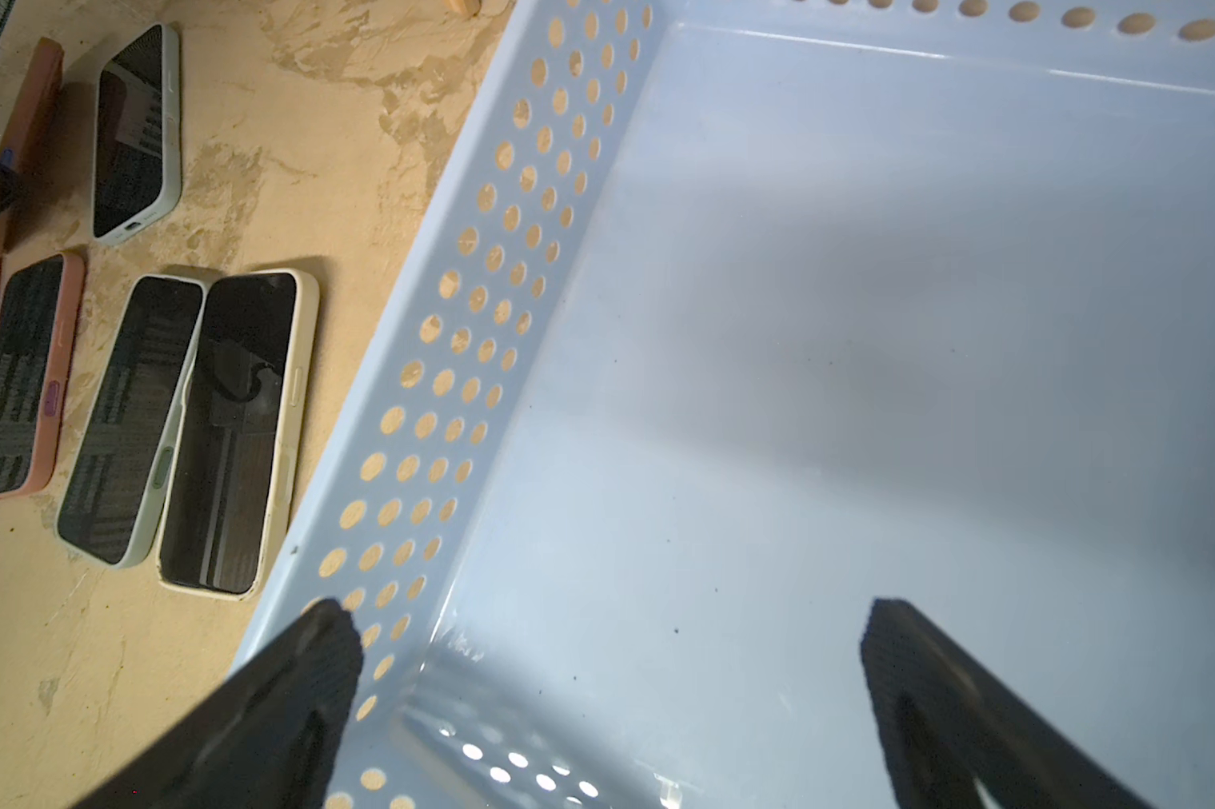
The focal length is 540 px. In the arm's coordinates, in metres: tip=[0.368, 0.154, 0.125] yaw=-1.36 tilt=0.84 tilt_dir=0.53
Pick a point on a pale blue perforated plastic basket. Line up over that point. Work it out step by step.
Pale blue perforated plastic basket: pixel (871, 297)
Going straight down, the gripper lands at: (711, 579)
Gap right in the image ≈ 0.062 m
Gap up in the image ≈ 0.090 m
Image right, in the arm's axes = (cos(yaw), sin(yaw)) = (cos(-1.36), sin(-1.36)) = (0.209, -0.978)
Image up, in the arm's axes = (-sin(yaw), cos(yaw)) = (0.978, 0.209)
Move = gap right × image right + gap up × image up = 0.062 × (0.209, -0.978) + 0.090 × (0.978, 0.209) = (0.101, -0.042) m
Target = tip + move = (0.368, 0.154) + (0.101, -0.042) = (0.469, 0.112) m
Distance to move = √(0.101² + (-0.042)²) = 0.109 m
Lined up to begin with (within 0.02 m)? 0.109 ≥ 0.02, so no
